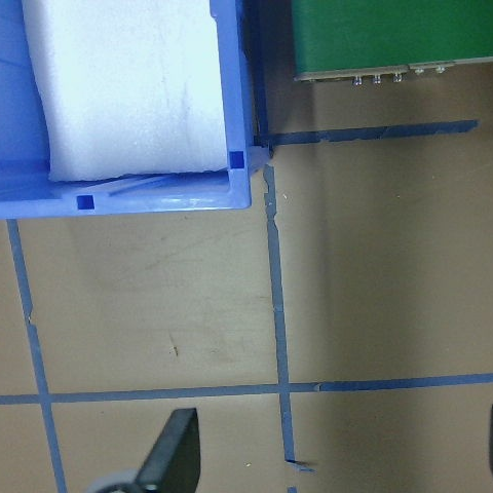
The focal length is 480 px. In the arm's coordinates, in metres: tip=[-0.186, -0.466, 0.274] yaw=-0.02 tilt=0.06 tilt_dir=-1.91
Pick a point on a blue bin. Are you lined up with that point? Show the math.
Blue bin: pixel (11, 187)
Going straight down, the gripper lands at: (324, 259)
Gap right in the image ≈ -0.235 m
Gap up in the image ≈ 0.074 m
Image right, in the arm's axes = (cos(yaw), sin(yaw)) = (cos(-0.02), sin(-0.02)) = (1.000, -0.020)
Image up, in the arm's axes = (-sin(yaw), cos(yaw)) = (0.020, 1.000)
Move = gap right × image right + gap up × image up = -0.235 × (1.000, -0.020) + 0.074 × (0.020, 1.000) = (-0.234, 0.079) m
Target = tip + move = (-0.186, -0.466) + (-0.234, 0.079) = (-0.420, -0.387) m
Length of the move = √((-0.234)² + 0.079²) = 0.247 m
Lined up (within 0.02 m)? 0.247 ≥ 0.02, so no
